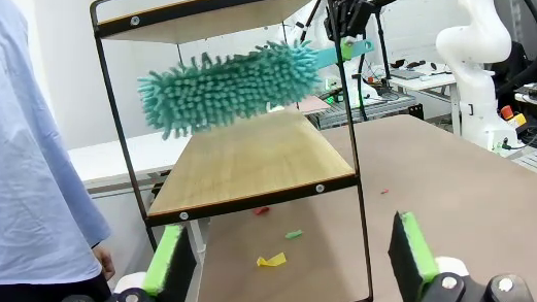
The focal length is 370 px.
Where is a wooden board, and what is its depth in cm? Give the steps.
Location: (271, 156)
Endpoints: (166, 181), (330, 145)
Size in pixels = √((330 - 166)² + (181 - 145)²) = 168 px
Actual size ≈ 19.2 cm
Depth = focal length · actual size / size in pixels = 370 · 19.2 / 168 = 42.3 cm
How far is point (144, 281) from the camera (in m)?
0.104
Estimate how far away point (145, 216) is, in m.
0.329
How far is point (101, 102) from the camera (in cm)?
247.4
